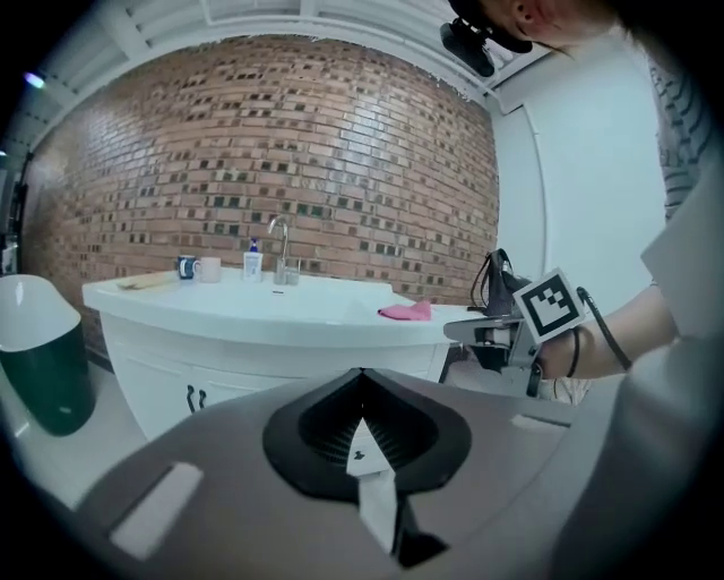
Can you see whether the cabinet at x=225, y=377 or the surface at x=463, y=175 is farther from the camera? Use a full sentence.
Given the cabinet at x=225, y=377 and the surface at x=463, y=175, the farther one from the lens is the surface at x=463, y=175.
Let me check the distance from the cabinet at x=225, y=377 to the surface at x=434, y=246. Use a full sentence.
Going straight from the cabinet at x=225, y=377 to the surface at x=434, y=246 covers 105.3 centimeters.
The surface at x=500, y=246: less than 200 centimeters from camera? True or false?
True.
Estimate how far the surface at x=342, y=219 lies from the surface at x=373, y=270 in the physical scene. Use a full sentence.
The surface at x=373, y=270 and the surface at x=342, y=219 sit about 29.0 centimeters from each other.
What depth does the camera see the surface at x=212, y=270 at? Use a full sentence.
The distance between the camera and the surface at x=212, y=270 comes out to 55.3 centimeters.
